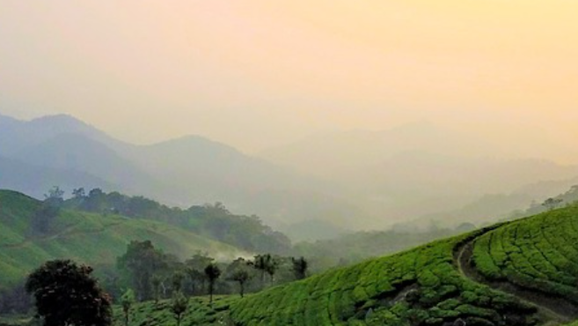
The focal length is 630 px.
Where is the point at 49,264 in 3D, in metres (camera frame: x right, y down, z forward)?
(-24.02, 10.20, 62.68)

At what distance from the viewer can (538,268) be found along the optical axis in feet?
218

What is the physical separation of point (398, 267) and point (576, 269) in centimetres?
2198

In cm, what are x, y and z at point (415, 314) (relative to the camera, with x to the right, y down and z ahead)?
(1323, 1577, 6572)

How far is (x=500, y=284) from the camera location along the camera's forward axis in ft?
219

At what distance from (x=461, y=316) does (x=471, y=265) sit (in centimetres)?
1333

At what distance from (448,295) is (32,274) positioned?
42.8 meters

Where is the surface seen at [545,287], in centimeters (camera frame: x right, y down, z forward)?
(2545, 1234, 6244)

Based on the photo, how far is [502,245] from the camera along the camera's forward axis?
7631 cm

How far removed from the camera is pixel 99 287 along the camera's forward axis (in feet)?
210

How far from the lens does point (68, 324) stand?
62.9m

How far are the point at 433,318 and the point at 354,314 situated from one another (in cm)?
1170

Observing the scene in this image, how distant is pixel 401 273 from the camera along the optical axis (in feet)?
250

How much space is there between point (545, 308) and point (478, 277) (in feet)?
33.9

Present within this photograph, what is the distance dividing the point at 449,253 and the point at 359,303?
1360 centimetres

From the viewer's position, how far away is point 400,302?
69.8 metres

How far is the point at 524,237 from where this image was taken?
77.0 metres

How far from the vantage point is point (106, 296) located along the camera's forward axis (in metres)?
63.1
